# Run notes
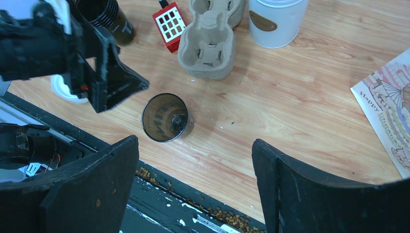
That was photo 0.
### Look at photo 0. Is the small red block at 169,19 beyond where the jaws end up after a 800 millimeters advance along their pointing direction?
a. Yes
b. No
b.

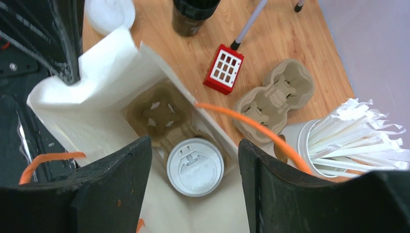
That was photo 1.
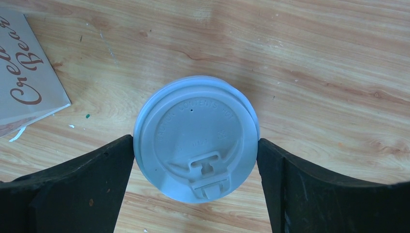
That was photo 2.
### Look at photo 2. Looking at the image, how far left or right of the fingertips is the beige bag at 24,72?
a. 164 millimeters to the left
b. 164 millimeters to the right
a.

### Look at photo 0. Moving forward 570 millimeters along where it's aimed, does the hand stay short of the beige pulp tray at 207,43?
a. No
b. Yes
a.

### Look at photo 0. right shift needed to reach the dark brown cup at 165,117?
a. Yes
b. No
b.

